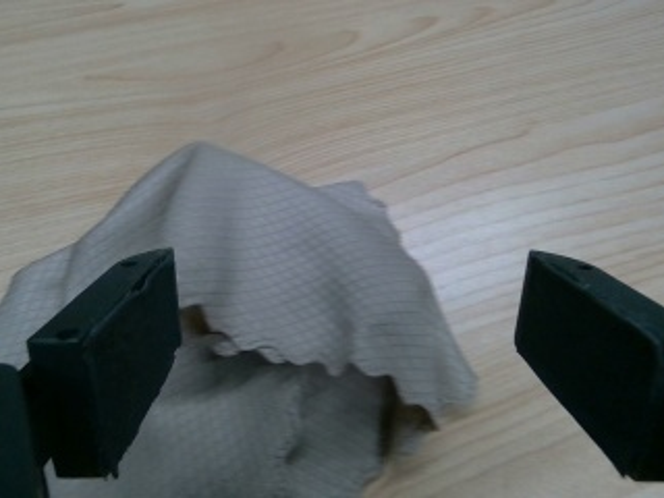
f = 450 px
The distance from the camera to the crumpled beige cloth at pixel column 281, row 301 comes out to 12.2 cm.
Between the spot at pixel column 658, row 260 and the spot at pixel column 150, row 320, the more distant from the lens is the spot at pixel column 658, row 260.
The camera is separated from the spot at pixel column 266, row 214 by 13.0 cm.
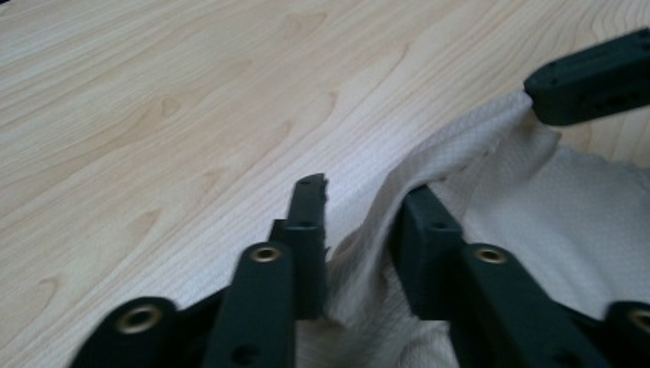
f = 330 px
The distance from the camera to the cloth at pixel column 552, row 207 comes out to 15.5 cm.
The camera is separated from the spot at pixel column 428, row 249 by 7.5 cm.
